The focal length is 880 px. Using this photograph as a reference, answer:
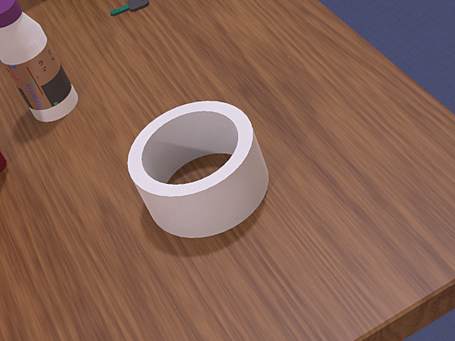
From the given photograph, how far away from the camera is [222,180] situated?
621 millimetres

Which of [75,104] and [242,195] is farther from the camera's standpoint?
[75,104]

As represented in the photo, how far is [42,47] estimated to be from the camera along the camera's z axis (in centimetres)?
75.9

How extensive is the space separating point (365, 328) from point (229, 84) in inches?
11.25

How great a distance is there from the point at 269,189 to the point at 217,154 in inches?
2.52

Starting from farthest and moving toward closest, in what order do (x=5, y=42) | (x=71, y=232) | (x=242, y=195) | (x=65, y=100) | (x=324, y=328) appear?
(x=65, y=100)
(x=5, y=42)
(x=71, y=232)
(x=242, y=195)
(x=324, y=328)

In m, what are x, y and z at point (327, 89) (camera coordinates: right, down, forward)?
(0.083, -0.068, 0.728)

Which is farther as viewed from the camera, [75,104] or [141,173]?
[75,104]

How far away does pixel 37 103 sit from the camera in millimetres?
788

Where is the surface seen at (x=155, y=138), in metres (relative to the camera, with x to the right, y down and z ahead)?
(-0.056, -0.025, 0.680)

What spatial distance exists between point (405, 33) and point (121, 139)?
1.482 m

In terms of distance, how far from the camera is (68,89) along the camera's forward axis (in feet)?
2.618

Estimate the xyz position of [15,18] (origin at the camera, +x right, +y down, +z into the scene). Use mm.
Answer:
(-178, -128, 737)

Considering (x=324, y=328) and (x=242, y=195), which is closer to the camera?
(x=324, y=328)

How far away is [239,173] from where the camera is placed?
2.066 feet

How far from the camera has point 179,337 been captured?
0.598m

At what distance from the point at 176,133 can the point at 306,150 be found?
10.3cm

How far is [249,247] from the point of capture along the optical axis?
2.083 feet

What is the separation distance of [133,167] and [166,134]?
1.80 inches

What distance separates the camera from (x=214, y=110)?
2.214ft

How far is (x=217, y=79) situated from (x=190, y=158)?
98mm

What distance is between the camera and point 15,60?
0.752 metres

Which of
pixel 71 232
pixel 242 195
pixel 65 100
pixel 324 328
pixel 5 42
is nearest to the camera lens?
pixel 324 328
